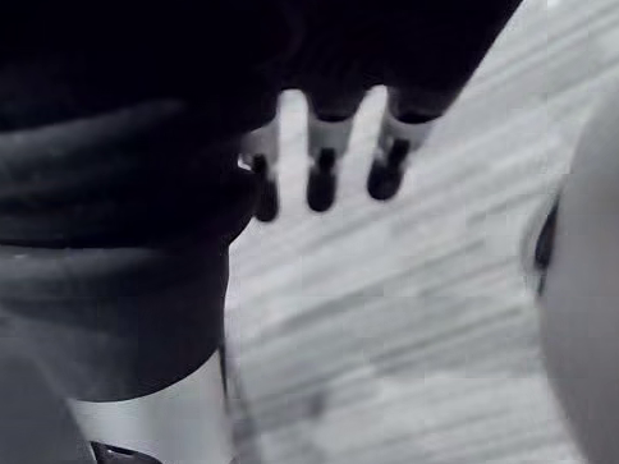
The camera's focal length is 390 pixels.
**Question:** How far is it from the point at <444, 97> over to the point at <119, 409> (centimeters)? No need to be exact.
**Answer:** 10 cm

**Question:** Distance of the point at <111, 334> relative to the point at <435, 85> (centimeters)? No need to be exact.
**Answer:** 8 cm

**Question:** Please tell me the depth of the point at <119, 409> as seen from the camera. Answer in centimeters. No need to be exact.
**Answer:** 7 cm

**Question:** What is the depth value of the point at <363, 88> (centimeters)? No need to be exact.
**Answer:** 8 cm

**Question:** What's the range from the camera to the point at <203, 390> (centimeters)? No need to be exact.
**Answer:** 7 cm

